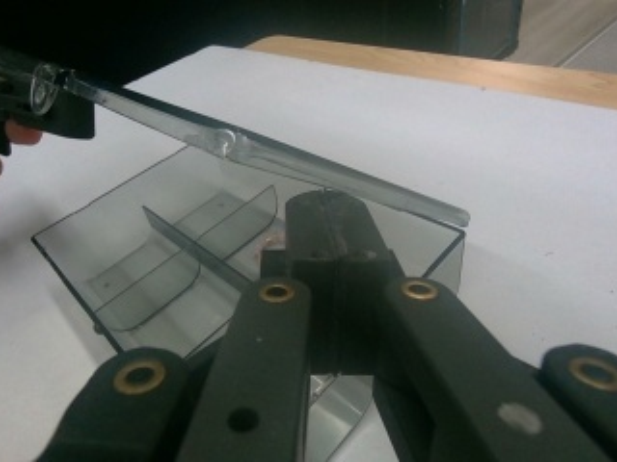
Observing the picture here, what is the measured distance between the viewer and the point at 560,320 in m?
0.181

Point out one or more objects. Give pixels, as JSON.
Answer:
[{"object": "lid", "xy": [290, 160]}]

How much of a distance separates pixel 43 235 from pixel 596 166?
0.315 meters

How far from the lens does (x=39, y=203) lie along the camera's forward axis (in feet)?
1.096

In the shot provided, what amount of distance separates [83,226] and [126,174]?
125 millimetres

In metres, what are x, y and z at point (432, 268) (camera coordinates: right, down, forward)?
(0.045, 0.014, 0.155)

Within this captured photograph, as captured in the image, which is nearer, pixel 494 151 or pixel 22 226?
pixel 494 151

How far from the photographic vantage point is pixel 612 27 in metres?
2.018

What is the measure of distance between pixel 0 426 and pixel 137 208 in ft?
0.425

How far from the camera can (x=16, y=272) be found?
10.67 inches

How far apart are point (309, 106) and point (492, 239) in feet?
0.719

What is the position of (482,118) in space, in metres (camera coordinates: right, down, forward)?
(0.128, -0.083, 0.312)

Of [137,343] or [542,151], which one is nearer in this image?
[137,343]

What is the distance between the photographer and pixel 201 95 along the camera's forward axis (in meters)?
0.450

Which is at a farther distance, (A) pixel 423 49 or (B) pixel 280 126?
(A) pixel 423 49

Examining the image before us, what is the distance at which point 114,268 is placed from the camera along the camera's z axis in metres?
0.255

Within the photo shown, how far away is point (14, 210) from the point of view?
332mm

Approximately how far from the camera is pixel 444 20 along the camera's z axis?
4.671 feet
